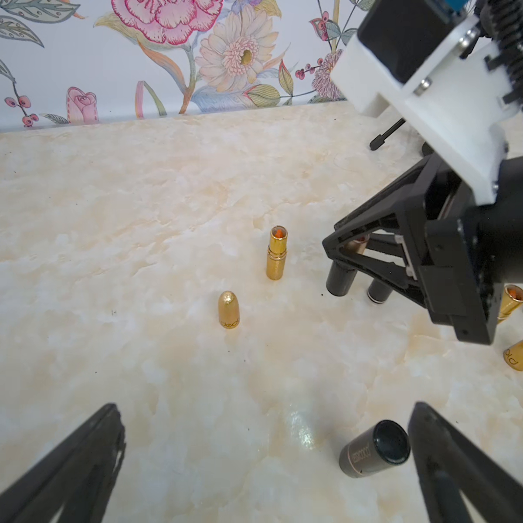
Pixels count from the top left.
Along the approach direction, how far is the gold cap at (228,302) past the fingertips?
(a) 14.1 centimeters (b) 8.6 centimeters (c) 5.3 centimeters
(a) 14.1 centimeters
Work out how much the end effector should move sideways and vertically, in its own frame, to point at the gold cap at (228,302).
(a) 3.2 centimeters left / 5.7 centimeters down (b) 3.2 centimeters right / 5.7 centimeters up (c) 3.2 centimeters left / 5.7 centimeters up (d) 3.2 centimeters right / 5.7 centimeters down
(a) 3.2 centimeters left / 5.7 centimeters down
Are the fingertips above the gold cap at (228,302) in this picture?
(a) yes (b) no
(b) no
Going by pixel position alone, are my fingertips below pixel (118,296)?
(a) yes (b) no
(a) yes
